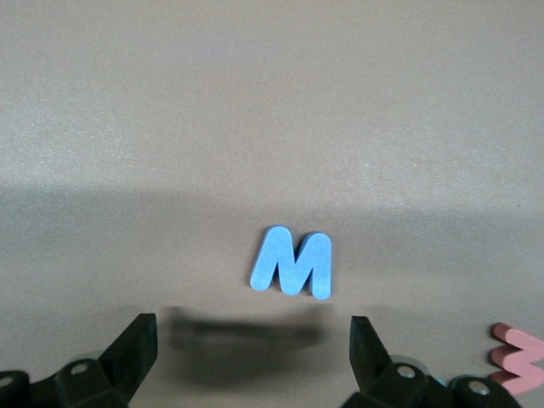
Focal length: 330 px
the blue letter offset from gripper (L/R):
right by 2.8 cm
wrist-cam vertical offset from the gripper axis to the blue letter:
up by 3.7 cm
